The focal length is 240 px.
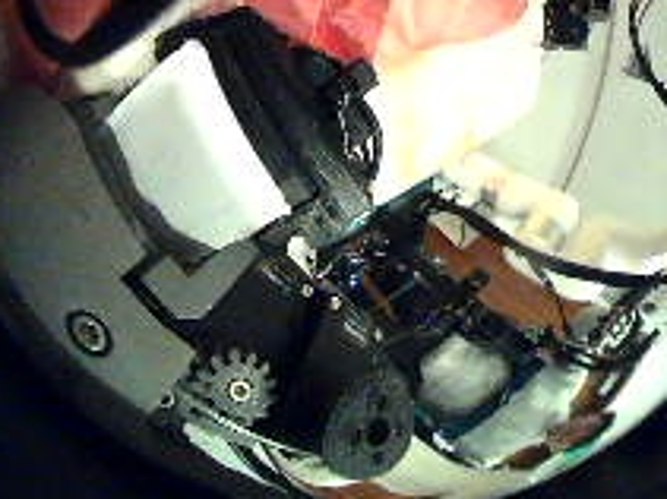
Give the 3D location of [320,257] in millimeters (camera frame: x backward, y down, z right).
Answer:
(-592, 18, -28)

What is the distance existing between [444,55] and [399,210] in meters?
0.38

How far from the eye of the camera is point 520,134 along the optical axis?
3.237ft

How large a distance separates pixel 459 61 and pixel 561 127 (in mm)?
1005

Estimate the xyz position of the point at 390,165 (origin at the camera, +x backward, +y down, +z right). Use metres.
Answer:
(-0.385, -0.131, 0.094)

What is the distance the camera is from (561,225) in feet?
1.15

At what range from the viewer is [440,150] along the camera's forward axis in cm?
41.8

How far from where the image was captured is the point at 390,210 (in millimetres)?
566

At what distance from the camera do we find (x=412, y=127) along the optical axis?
34.0cm

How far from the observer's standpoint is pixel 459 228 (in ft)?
4.59

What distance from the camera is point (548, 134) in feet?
2.78

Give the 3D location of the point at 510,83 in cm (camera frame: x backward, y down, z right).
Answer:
(-37.5, -31.6, 42.0)

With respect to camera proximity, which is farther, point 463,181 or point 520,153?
point 520,153

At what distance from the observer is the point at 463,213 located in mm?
509

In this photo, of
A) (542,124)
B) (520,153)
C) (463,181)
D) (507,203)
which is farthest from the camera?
(520,153)

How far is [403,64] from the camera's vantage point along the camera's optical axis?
241 millimetres

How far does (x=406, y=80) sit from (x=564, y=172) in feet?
4.13

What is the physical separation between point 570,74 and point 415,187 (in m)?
0.92

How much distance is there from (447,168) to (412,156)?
0.599 ft

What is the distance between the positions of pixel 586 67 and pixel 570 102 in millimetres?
185

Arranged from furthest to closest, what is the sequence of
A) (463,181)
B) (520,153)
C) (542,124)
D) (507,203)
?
(520,153) → (542,124) → (463,181) → (507,203)

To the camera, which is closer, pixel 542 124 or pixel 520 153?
pixel 542 124
